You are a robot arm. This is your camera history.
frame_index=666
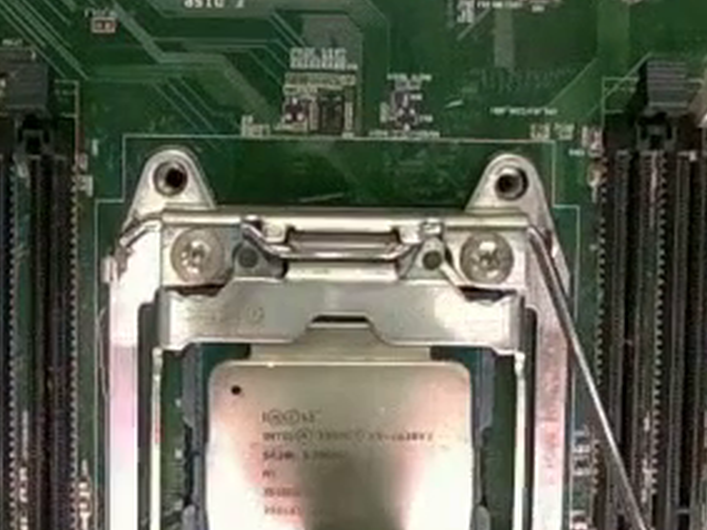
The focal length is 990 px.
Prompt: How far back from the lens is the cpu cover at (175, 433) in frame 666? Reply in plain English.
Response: I'd estimate 16.1cm.

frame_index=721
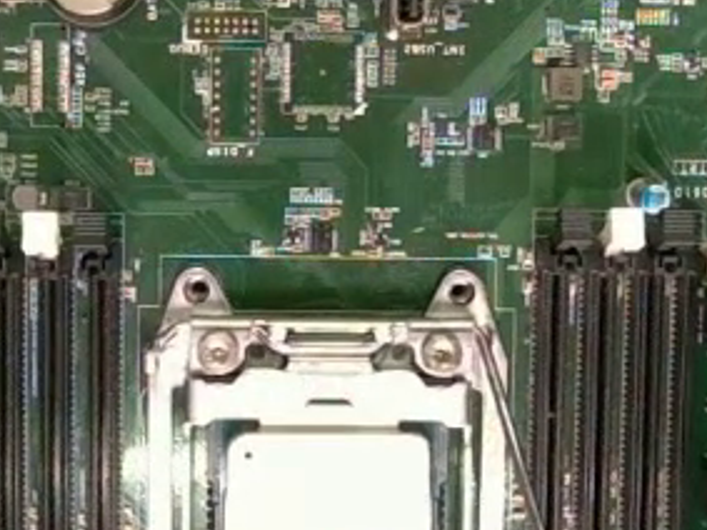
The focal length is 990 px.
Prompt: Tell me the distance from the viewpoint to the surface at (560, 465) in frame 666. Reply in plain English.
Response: The camera is 16.8cm from the surface at (560, 465) in frame 666.

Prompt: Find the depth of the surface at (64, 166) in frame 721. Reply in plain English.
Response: Approximately 20.4cm.

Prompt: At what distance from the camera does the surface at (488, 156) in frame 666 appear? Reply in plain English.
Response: Depth: 16.5cm.

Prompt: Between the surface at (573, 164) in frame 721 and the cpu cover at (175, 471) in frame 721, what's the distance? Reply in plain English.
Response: roughly 10.6cm

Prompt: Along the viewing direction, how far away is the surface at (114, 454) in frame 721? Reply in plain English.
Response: I'd estimate 20.7cm.

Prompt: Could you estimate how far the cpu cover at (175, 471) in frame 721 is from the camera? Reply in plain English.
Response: 20.9cm, roughly.

